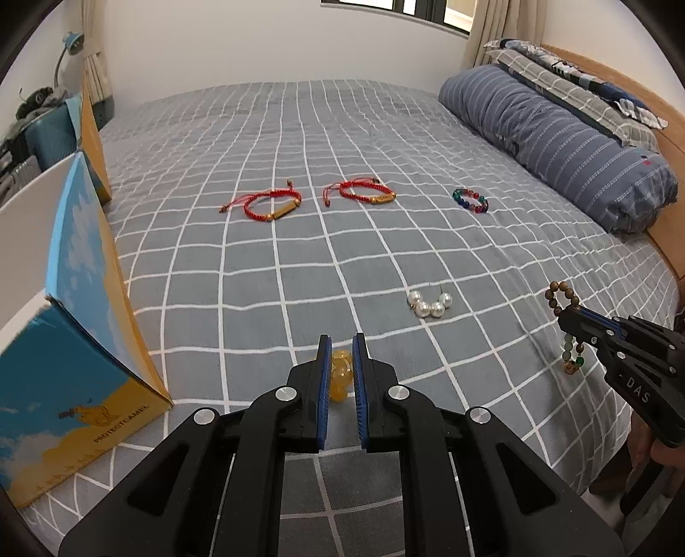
The distance between the camera and the spot at x=394, y=124 comes out to twenty-six inches.
The distance from the camera to the spot at x=555, y=247 is twelve inches.
Along the camera's viewing axis, the spot at x=149, y=360 is six inches out.
